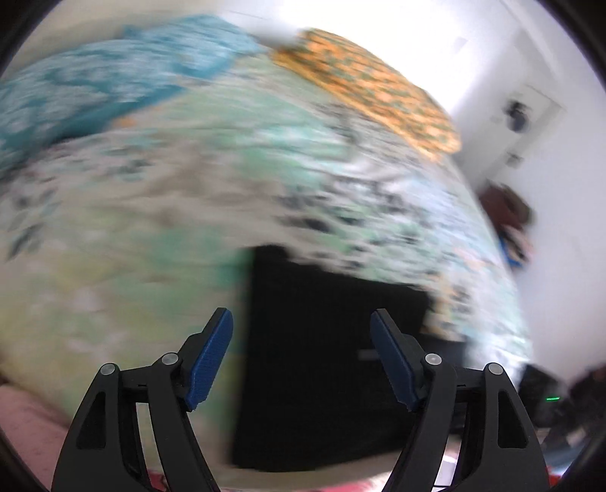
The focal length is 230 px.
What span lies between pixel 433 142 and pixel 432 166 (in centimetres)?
15.5

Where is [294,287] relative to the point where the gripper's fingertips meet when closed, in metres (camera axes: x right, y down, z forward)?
(-0.007, 0.008, 0.142)

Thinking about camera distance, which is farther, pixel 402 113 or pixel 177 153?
pixel 402 113

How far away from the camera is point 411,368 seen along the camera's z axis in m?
0.07

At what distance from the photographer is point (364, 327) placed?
265mm

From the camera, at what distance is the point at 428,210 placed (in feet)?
2.02

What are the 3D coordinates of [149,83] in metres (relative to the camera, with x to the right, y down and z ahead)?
(-0.356, -0.397, 0.358)

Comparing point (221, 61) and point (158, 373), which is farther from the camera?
point (221, 61)

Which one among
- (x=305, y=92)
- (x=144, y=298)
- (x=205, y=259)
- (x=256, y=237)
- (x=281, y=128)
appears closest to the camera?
(x=144, y=298)

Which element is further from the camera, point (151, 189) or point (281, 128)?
point (281, 128)

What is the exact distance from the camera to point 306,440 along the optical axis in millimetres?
177

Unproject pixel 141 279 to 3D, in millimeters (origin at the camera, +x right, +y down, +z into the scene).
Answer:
(-173, 31, 211)

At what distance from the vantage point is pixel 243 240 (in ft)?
0.99

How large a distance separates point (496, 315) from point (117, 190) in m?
0.93

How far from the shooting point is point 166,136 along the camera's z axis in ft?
1.13

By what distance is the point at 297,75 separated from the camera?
90.3 centimetres

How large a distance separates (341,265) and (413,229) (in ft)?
0.90

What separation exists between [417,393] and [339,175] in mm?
496

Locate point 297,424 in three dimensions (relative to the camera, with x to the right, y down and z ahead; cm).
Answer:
(-0.2, 17.2, 18.5)

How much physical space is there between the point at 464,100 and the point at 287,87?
2.42 metres

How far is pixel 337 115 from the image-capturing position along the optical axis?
757mm

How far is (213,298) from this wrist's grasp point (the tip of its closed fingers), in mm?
145

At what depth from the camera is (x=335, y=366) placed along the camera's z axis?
0.771 feet

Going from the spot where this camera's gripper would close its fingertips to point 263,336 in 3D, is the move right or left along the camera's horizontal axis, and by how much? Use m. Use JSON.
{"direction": "left", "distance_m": 0.038}

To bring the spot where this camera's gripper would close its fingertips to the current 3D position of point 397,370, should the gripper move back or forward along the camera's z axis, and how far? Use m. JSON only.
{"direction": "back", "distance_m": 0.053}

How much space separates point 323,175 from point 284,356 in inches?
14.75

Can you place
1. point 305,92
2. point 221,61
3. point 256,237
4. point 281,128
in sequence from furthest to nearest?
point 305,92 > point 221,61 > point 281,128 > point 256,237
